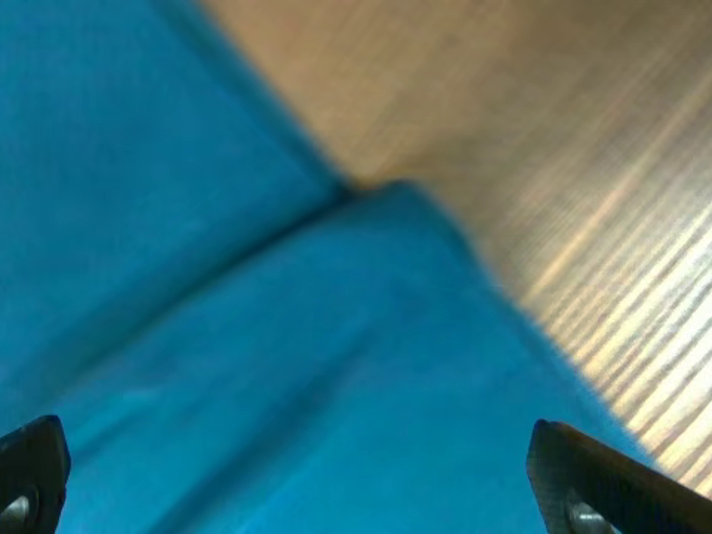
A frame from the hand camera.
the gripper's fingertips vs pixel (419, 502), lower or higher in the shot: Higher.
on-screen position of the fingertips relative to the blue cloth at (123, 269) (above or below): Below.
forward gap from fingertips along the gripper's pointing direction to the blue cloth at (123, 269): 12.3 centimeters.
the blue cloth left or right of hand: Left.
